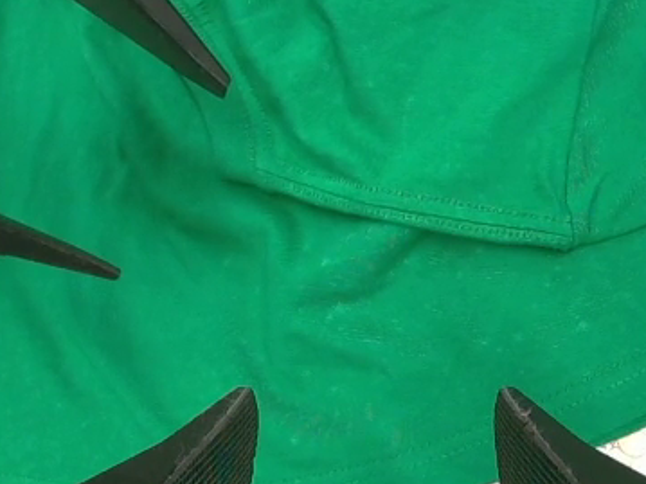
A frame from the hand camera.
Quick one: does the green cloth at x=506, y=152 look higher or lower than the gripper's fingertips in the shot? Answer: Higher
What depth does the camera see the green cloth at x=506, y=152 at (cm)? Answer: Roughly 25.2 centimetres
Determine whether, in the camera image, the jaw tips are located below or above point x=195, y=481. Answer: Above
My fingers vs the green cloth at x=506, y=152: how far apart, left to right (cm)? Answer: Right 4.6 centimetres
